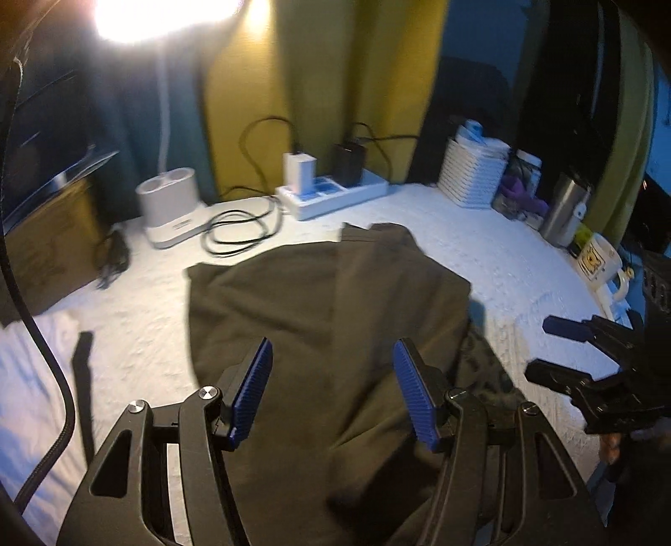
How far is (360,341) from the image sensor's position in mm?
212

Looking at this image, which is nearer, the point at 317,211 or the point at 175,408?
the point at 175,408

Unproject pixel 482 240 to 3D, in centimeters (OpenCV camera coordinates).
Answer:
(24.9, -6.2, 37.8)

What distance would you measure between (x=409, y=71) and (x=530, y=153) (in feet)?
1.31

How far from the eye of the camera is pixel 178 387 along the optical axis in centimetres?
18.2

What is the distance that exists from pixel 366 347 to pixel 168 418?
0.16 m

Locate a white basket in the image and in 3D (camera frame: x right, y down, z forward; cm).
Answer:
(474,168), at (25.5, -19.8, 38.8)

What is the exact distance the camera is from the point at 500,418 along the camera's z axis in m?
0.06

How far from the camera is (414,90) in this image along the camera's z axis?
31.1 centimetres

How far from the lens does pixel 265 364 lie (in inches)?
4.12

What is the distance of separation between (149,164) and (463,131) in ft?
1.73

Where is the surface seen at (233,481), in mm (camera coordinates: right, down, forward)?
(-68, 138, 124)

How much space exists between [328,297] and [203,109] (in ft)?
1.02

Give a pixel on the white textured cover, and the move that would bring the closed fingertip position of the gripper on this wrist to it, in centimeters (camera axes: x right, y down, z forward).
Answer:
[503, 273], offset (25.5, -4.1, 19.6)

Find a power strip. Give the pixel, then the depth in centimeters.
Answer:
[331, 193], 38.3 centimeters

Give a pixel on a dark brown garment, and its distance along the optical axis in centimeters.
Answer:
(327, 294), 26.5 centimeters

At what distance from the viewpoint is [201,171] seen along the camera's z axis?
34.1 cm

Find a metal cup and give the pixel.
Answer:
(564,214)

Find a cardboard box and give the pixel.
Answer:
(42, 244)

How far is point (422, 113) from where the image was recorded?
0.35m

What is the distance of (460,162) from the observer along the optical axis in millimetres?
411

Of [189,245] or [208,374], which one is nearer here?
[208,374]

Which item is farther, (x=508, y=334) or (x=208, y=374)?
(x=508, y=334)
